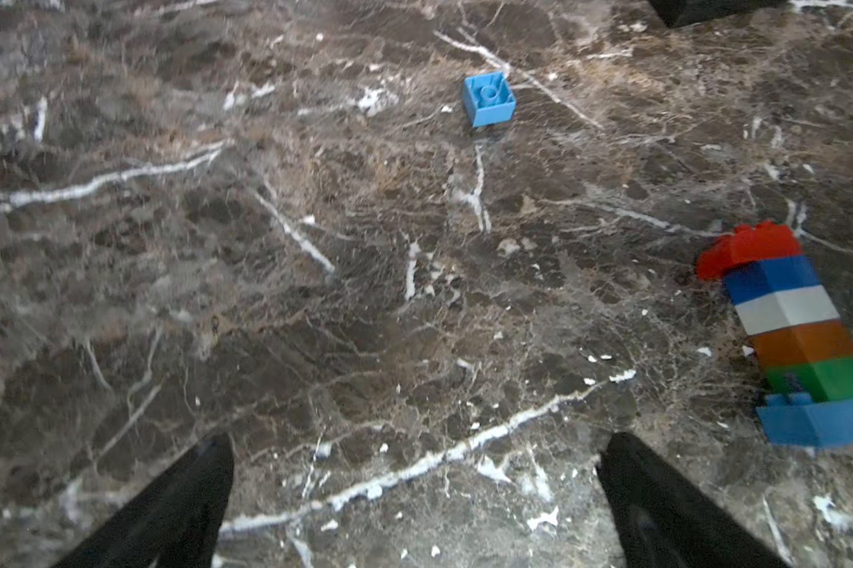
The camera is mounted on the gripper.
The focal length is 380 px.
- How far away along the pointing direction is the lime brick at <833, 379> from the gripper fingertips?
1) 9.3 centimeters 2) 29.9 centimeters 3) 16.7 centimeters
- 1
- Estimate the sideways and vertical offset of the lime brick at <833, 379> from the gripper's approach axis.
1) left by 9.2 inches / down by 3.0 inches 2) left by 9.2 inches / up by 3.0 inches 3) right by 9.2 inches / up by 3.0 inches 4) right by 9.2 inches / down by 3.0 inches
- 4
